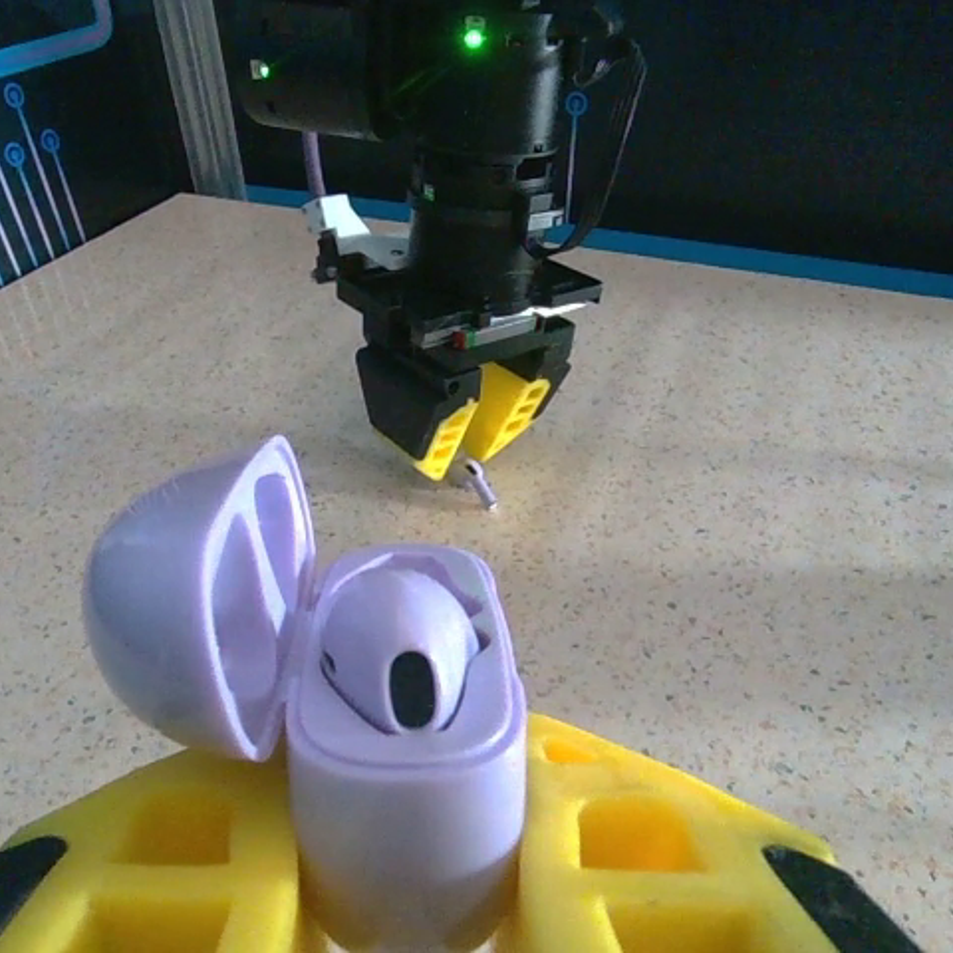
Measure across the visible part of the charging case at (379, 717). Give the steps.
Actual size ~ 4.4 cm
Edges: (170, 481), (513, 869)
Apparent size = sqrt((513 - 170)**2 + (869 - 481)**2) = 518 px
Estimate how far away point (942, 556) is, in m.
0.34
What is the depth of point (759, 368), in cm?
45.8
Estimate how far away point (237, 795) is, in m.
0.07
